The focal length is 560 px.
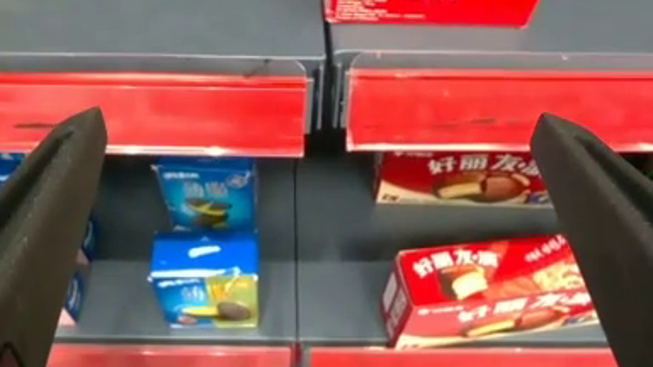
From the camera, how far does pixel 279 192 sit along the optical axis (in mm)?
699

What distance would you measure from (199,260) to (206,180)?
0.10 metres

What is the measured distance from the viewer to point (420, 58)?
258 mm

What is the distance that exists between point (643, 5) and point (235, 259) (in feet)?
1.19

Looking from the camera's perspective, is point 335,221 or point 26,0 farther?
point 335,221

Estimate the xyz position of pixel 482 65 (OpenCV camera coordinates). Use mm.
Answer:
(72, -56, 264)

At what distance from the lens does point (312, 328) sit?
60.9 centimetres

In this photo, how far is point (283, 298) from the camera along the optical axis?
0.63m

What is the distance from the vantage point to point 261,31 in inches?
10.38

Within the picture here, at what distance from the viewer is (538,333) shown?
618 mm

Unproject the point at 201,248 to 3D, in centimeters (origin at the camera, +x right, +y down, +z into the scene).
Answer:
(-11.6, 6.0, 50.9)

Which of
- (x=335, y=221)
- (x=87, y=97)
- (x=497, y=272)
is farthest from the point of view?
(x=335, y=221)

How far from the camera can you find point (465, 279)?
0.53 metres

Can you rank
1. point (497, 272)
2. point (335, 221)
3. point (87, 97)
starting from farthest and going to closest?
point (335, 221), point (497, 272), point (87, 97)

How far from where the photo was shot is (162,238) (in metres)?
0.51

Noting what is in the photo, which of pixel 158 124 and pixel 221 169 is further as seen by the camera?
pixel 221 169

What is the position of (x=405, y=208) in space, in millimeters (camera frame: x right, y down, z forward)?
(95, 29, 701)

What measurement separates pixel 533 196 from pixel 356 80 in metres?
0.50

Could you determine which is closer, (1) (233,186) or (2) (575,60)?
(2) (575,60)

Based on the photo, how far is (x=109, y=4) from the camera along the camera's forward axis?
270 mm

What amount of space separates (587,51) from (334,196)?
18.04 inches

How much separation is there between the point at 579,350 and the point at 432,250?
216 mm

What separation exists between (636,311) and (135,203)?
2.119ft
